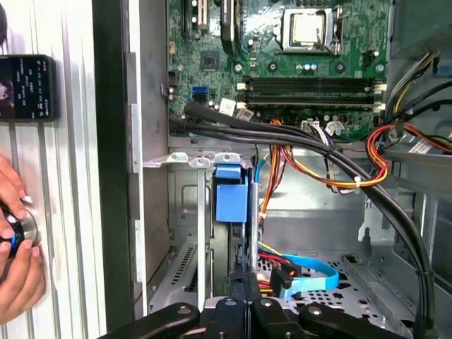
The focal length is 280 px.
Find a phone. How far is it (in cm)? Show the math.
Location: (25, 87)
Opposite edges: (28, 54), (28, 121)
Span in pixels = 121 - 54 = 67 px
Actual span ≈ 7.9 cm
Depth = focal length * actual span / span in pixels = 280 * 7.9 / 67 = 33.0 cm
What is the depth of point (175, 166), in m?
0.345
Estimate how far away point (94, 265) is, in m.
0.376
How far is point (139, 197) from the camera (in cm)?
18.5
